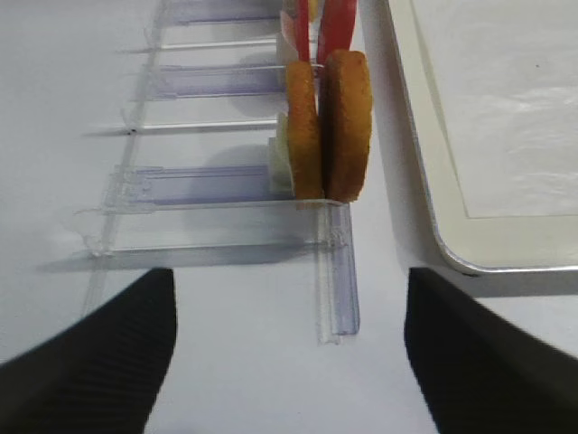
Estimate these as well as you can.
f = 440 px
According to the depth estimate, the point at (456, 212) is 32.5 cm from the camera.
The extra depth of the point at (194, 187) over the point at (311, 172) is 8.4 cm.
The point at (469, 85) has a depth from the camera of 39.5 cm.
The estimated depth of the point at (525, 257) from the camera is 30.4 cm.
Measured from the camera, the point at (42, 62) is 44.5 cm away.
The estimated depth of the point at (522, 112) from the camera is 37.4 cm.
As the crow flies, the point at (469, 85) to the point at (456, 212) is 13.5 cm.
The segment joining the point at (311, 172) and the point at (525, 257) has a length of 16.2 cm.
